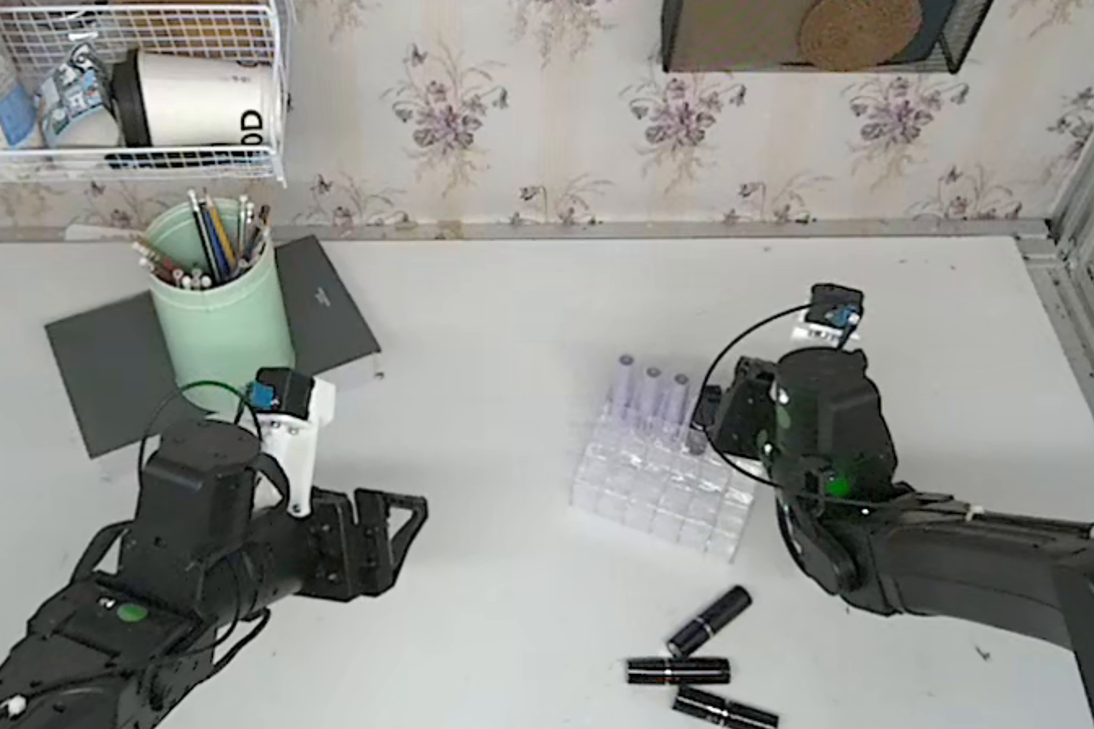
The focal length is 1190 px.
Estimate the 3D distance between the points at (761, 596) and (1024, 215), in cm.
59.1
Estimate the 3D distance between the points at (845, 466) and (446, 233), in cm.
60.0
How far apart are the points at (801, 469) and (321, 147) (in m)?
0.623
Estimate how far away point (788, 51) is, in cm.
101.7
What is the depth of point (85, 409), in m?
1.041
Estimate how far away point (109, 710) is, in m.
0.570
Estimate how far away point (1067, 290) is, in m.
1.218
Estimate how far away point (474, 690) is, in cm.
91.7
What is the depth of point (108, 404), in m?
1.044
